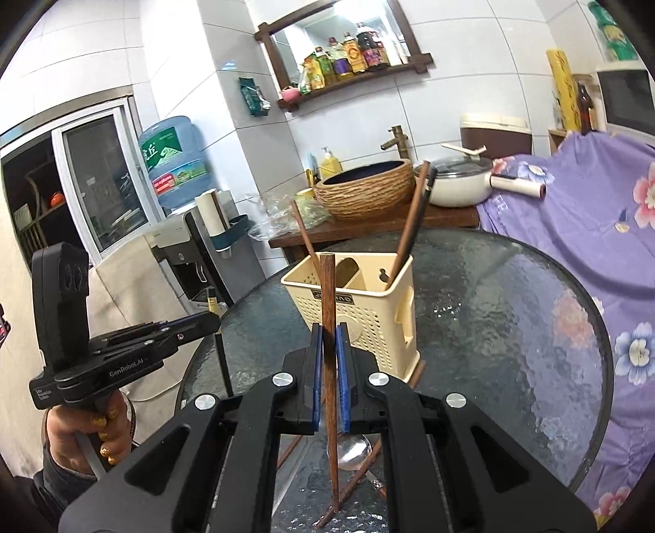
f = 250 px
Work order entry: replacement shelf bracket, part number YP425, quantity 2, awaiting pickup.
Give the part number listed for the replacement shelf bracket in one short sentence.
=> The part number for the replacement shelf bracket is YP425.
Taking the brown chopstick at (328, 328) as the closer one, how much farther is the spot at (353, 451)? Use cm.
=> Approx. 9.8 centimetres.
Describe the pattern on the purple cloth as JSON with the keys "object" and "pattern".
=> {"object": "purple cloth", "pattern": "floral"}
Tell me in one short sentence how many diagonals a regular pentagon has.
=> A regular pentagon has five diagonals.
Looking at this photo, what's the depth of point (402, 218)? Use cm.
=> Approx. 77.4 centimetres.
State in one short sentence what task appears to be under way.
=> A gripper is picking up or placing a wooden chopstick near a utensil holder.
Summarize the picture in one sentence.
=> A black gripper reaches over a round glass table holding a cream utensil basket, with a pot, a woven basket, a large blue water bottle and a flowered purple cloth around it.
Say how far point (402, 218) is from the brown chopstick at (328, 328). Use cm.
=> Approx. 71.7 centimetres.
Measure the straight-line distance from point (418, 343) to the spot at (353, 451). Use cm.
=> Approx. 18.5 centimetres.
